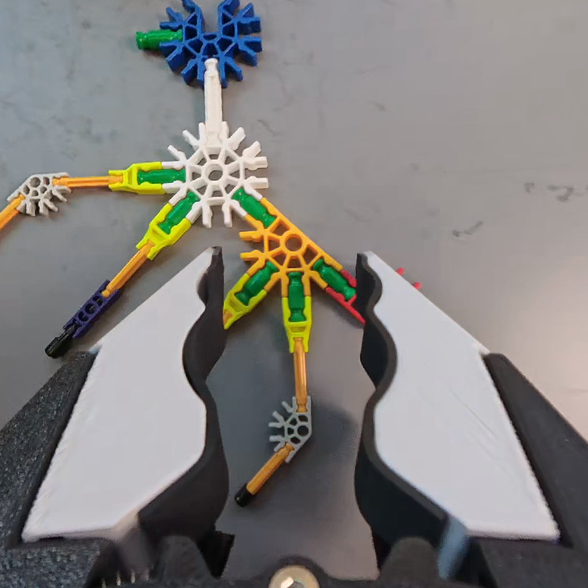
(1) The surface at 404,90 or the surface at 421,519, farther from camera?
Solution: the surface at 404,90
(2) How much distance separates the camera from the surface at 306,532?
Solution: about 15.2cm
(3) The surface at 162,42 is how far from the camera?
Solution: about 17.0cm
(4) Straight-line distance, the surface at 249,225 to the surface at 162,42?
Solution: about 7.6cm
